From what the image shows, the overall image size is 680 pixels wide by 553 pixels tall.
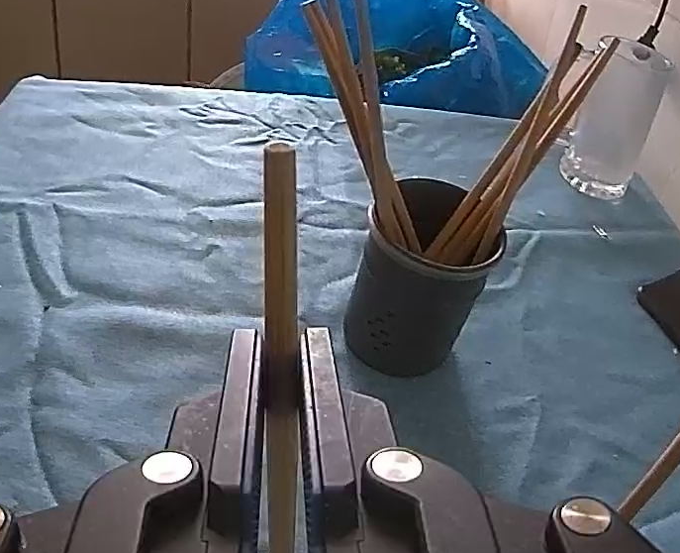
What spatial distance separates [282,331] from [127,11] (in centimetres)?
153.8

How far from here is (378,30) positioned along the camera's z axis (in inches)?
34.33

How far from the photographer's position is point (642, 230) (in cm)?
55.5

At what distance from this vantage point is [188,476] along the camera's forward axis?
0.254ft

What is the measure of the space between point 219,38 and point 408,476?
1572 mm

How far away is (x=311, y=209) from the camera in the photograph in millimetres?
501

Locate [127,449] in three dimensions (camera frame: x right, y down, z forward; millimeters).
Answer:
(-115, 99, 314)

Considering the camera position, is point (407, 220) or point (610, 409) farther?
point (610, 409)

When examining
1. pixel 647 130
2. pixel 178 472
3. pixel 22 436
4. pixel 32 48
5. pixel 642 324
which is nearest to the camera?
pixel 178 472

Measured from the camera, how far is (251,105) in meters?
0.613

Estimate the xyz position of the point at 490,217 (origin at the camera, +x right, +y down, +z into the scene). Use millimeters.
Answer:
(89, -33, 352)

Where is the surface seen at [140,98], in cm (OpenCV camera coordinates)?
(-20.8, -18.3, 59.0)

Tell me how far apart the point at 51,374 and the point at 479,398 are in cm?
26.8

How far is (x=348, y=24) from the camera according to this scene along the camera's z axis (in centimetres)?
84.4

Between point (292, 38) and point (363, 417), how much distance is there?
78.5cm

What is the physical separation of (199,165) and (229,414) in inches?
17.96

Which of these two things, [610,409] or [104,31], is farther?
[104,31]

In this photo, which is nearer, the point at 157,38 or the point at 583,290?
the point at 583,290

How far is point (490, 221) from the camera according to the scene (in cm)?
35.3

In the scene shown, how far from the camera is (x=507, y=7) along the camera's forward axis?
120.2cm

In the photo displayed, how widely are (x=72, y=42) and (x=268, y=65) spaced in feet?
3.162

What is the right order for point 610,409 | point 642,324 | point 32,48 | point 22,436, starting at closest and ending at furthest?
point 22,436 → point 610,409 → point 642,324 → point 32,48

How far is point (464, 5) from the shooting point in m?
0.810
